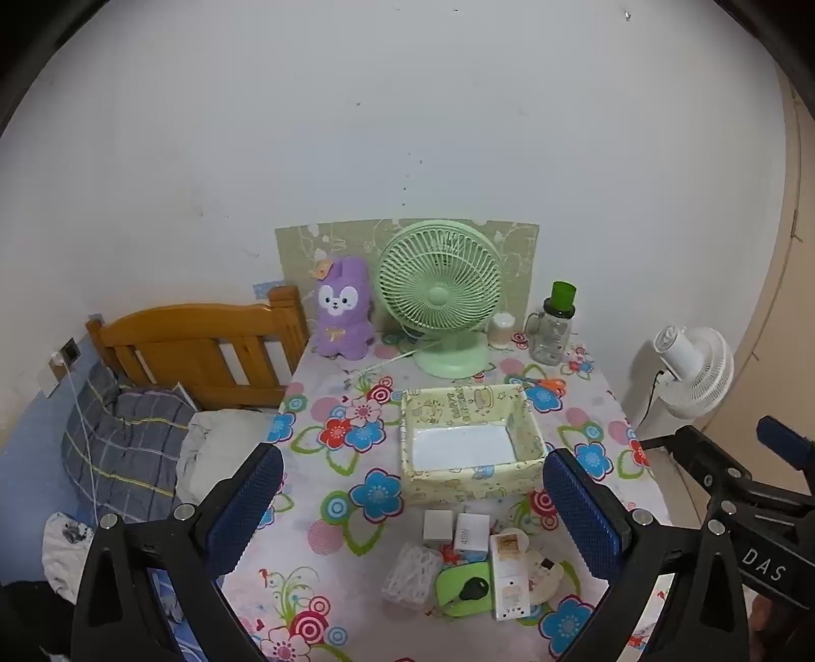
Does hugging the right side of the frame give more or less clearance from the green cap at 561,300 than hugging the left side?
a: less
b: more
a
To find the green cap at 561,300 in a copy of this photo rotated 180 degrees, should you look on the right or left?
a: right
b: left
b
